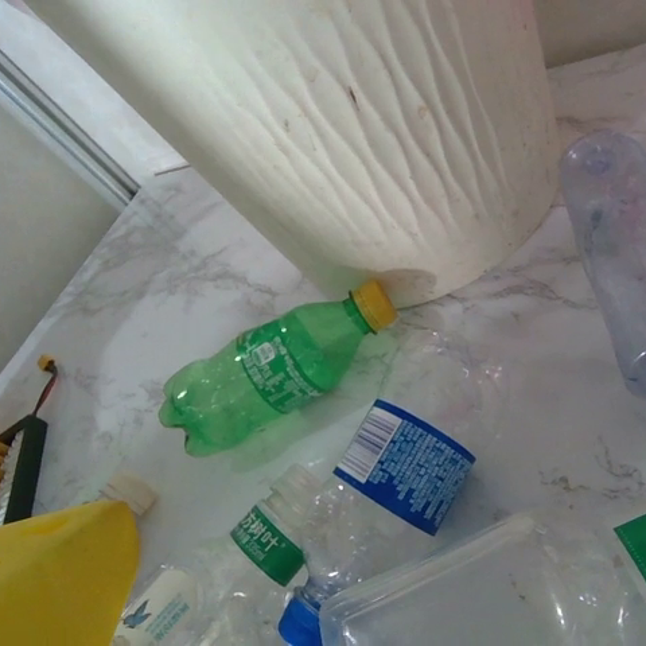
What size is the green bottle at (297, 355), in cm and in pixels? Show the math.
Actual size ≈ 15.8 cm
Endpoints: (172, 427), (390, 302)
Size in pixels = √((390 - 172)² + (427 - 302)²) = 251 px
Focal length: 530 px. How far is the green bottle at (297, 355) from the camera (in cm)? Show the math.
Distance from the camera = focal length · actual size / size in pixels = 530 · 15.8 / 251 = 33.4 cm
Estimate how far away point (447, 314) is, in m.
0.344
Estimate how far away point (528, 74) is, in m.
0.296
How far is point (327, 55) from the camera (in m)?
0.225
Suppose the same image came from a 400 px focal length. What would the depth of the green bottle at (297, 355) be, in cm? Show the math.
Distance from the camera = focal length · actual size / size in pixels = 400 · 15.8 / 251 = 25.2 cm
